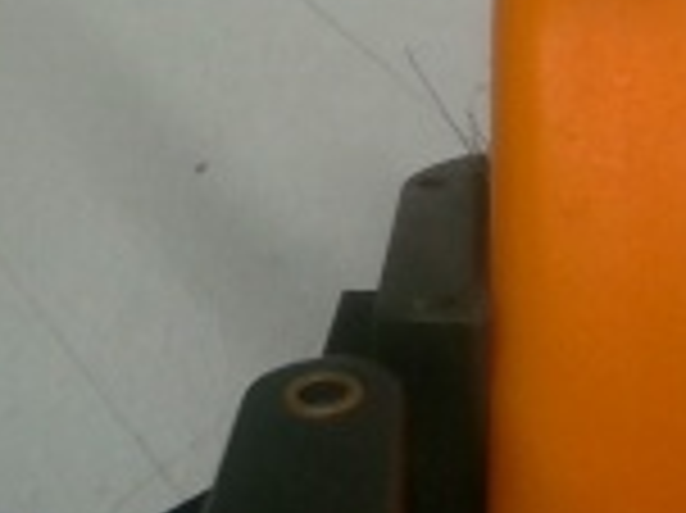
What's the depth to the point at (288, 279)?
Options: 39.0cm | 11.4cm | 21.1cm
21.1cm
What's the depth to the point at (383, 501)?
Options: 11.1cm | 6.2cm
6.2cm
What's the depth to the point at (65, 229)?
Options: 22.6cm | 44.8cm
22.6cm
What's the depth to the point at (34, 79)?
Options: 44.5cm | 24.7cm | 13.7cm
24.7cm
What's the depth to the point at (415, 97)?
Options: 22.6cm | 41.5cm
22.6cm
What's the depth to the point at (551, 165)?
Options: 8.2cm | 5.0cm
8.2cm
